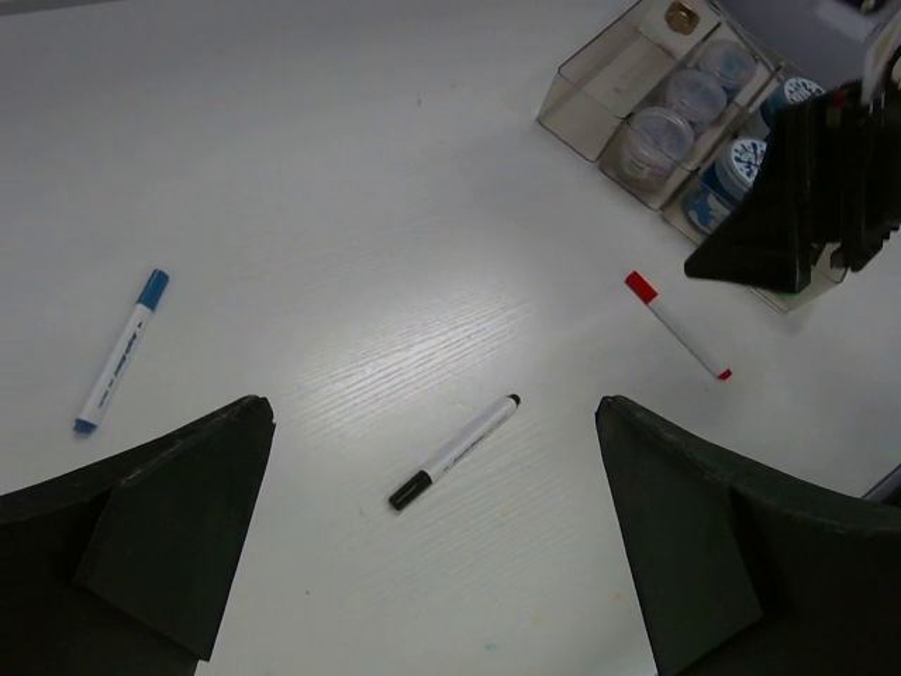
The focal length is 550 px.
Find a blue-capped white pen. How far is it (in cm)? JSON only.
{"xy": [95, 407], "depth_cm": 35.0}
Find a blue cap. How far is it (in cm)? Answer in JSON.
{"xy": [155, 288], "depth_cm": 38.7}
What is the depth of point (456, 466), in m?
0.394
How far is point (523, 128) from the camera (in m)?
0.543
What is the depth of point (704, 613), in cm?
8.9
